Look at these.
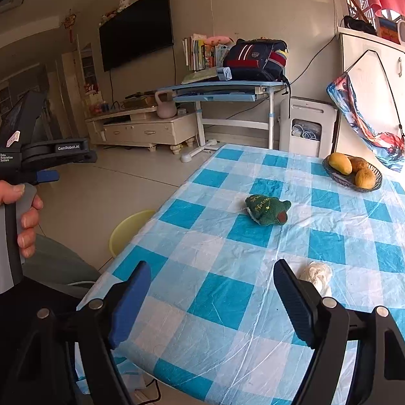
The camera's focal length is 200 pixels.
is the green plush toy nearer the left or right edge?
right
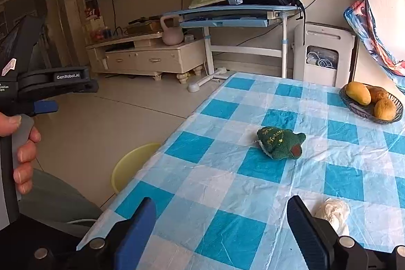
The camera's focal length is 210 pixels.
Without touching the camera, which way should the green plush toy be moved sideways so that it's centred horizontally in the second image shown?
left
